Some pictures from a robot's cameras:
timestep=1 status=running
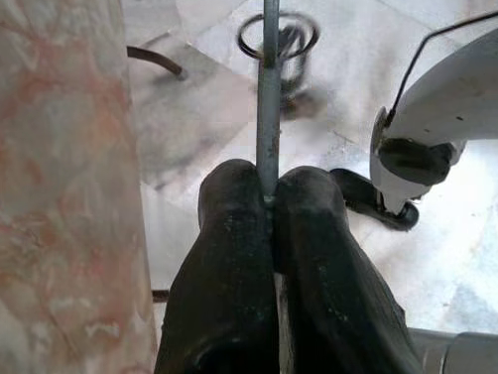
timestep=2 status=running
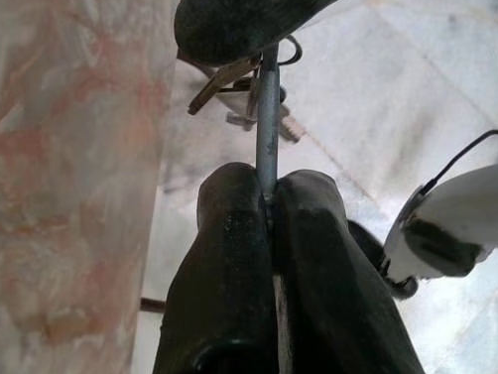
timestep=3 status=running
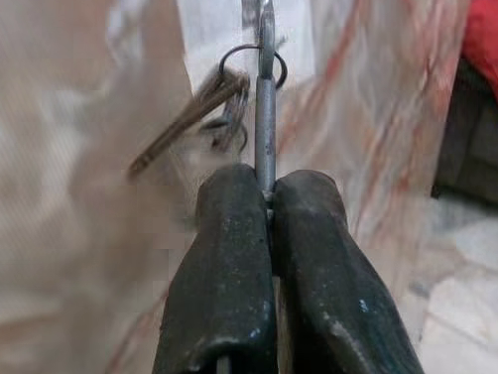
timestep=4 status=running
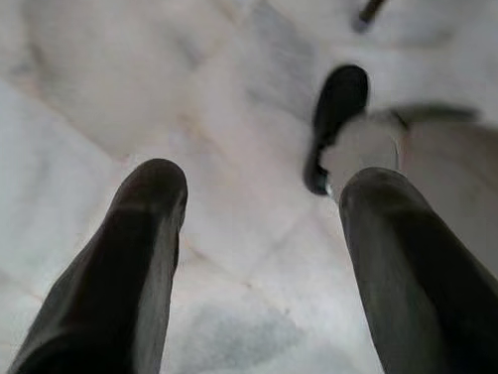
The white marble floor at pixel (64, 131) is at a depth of 62.5 cm.
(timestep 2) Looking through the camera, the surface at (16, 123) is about 25.2 cm away.
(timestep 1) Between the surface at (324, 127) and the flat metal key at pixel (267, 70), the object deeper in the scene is the surface at (324, 127).
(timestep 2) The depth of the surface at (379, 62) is 87.3 cm.
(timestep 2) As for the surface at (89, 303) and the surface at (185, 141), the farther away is the surface at (185, 141).
